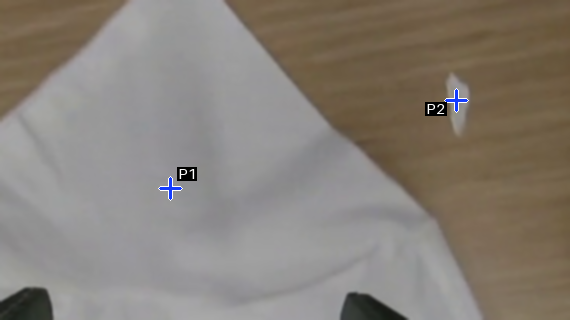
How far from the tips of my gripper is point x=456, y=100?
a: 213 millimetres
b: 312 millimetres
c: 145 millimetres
a
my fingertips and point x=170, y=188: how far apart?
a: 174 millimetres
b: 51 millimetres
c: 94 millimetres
a
